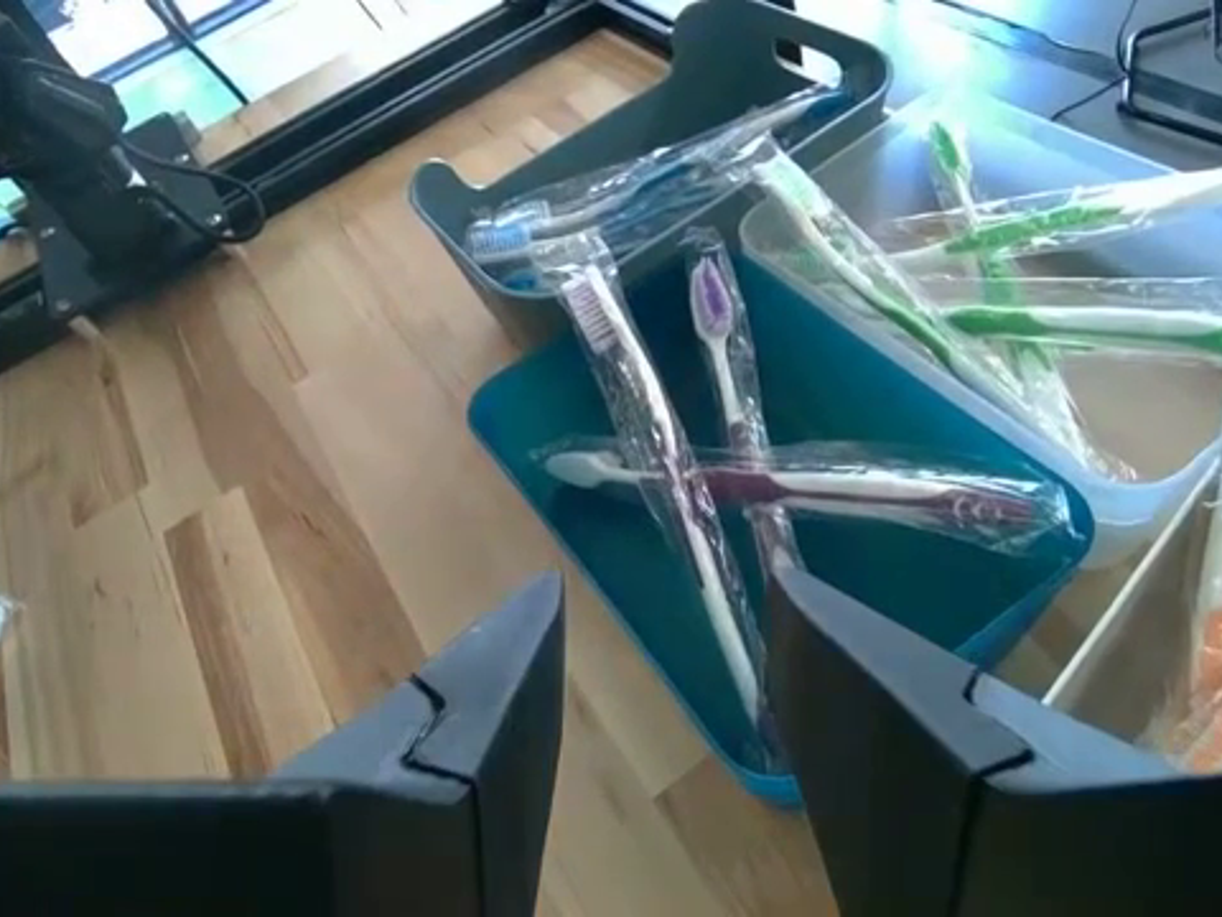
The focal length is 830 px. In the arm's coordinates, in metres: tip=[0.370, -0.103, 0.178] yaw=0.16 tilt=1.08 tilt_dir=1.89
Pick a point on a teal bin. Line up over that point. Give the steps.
Teal bin: pixel (530, 419)
Where the gripper would land: (816, 903)
Gap right in the picture ≈ -0.078 m
Gap up in the picture ≈ 0.168 m
Picture right, in the arm's axes = (cos(yaw), sin(yaw)) = (cos(0.16), sin(0.16)) = (0.987, 0.159)
Picture up, in the arm's axes = (-sin(yaw), cos(yaw)) = (-0.159, 0.987)
Move = gap right * picture right + gap up * picture up = -0.078 * (0.987, 0.159) + 0.168 * (-0.159, 0.987) = (-0.104, 0.153) m
Goal = tip + move = (0.370, -0.103) + (-0.104, 0.153) = (0.266, 0.050) m
Distance to move = sqrt((-0.104)^2 + 0.153^2) = 0.185 m
Lined up before the move (within 0.02 m)? 0.185 >= 0.02, so no
